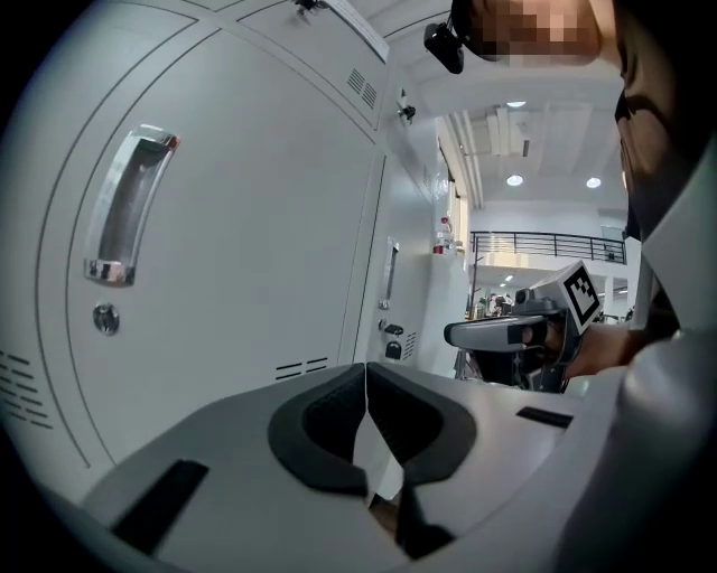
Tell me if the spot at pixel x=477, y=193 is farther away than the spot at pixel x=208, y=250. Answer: yes
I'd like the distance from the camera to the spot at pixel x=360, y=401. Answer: about 8.9 centimetres
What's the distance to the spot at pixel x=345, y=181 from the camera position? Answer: about 18.8 centimetres
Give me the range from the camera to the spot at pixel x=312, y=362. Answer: about 17.7 centimetres
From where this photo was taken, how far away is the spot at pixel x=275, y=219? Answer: about 13.2 centimetres
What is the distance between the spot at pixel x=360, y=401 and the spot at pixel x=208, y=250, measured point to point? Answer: about 14.4 centimetres
